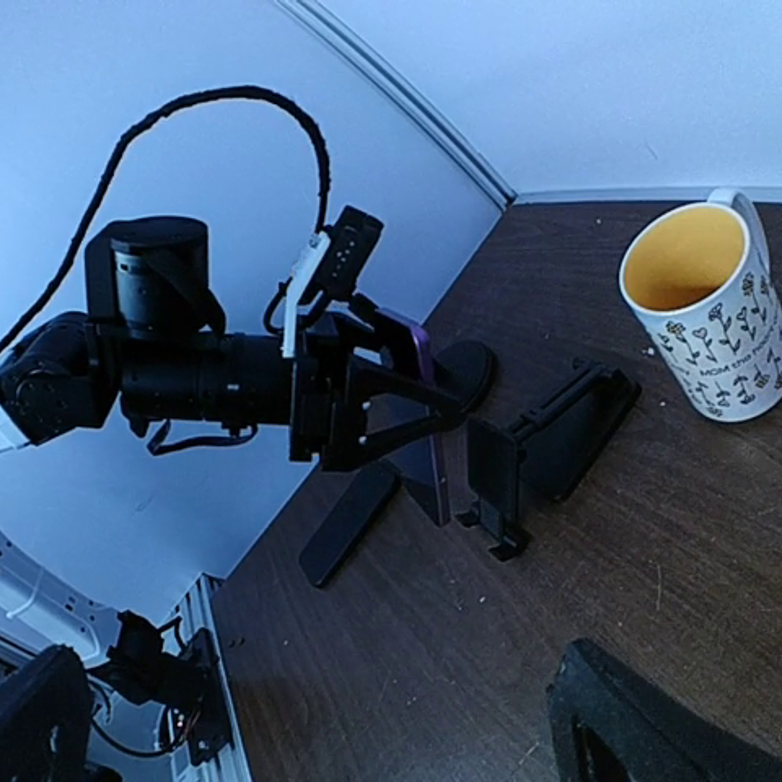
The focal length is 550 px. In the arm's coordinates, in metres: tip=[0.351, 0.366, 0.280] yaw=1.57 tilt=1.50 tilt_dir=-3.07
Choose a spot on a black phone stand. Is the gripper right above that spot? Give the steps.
Black phone stand: at (551, 447)
Going straight down, the gripper lands: below the picture
Gap right in the picture ≈ 0.017 m
Gap up in the picture ≈ 0.282 m
Picture right, in the arm's axes = (cos(yaw), sin(yaw)) = (cos(1.57), sin(1.57)) = (0.001, 1.000)
Picture up, in the arm's axes = (-sin(yaw), cos(yaw)) = (-1.000, 0.001)
Move = gap right × picture right + gap up × picture up = 0.017 × (0.001, 1.000) + 0.282 × (-1.000, 0.001) = (-0.282, 0.017) m
Target = tip + move = (0.351, 0.366) + (-0.282, 0.017) = (0.069, 0.383) m
Distance to move = √((-0.282)² + 0.017²) = 0.283 m
Lined up (within 0.02 m)? 0.283 ≥ 0.02, so no
